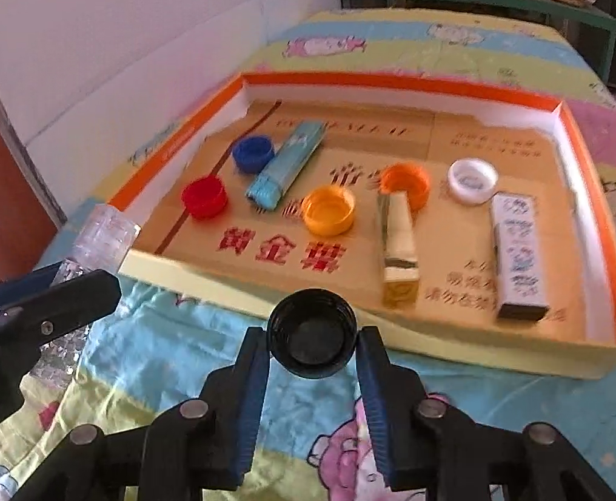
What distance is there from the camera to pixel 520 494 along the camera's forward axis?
0.058 metres

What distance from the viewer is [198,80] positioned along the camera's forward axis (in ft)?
1.352

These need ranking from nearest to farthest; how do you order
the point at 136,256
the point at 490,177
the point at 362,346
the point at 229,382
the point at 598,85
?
the point at 229,382, the point at 362,346, the point at 136,256, the point at 490,177, the point at 598,85

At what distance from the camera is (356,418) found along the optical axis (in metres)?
0.147

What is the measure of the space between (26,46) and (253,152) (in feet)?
0.692

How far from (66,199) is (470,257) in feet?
1.028

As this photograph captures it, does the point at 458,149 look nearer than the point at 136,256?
No

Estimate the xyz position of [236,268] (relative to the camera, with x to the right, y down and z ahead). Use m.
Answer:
(-0.041, 0.011, 0.210)

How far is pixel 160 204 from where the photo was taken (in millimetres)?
260

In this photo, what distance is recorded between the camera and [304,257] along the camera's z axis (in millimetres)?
208

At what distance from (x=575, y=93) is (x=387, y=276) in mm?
365

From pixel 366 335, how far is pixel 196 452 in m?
0.065

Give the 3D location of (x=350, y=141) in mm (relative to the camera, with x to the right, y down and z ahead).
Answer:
(32, -83, 275)

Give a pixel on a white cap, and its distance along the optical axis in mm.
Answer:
(472, 180), 214 mm

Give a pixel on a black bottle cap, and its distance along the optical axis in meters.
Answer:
(313, 332), 0.128 meters

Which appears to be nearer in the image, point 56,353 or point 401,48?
point 56,353

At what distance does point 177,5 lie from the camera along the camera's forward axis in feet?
1.121

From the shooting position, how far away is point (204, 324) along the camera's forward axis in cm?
18.9

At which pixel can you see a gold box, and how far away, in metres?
(399, 245), 0.181 metres

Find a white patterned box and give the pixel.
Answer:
[519, 255]

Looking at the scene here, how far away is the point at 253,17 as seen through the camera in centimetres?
49.4
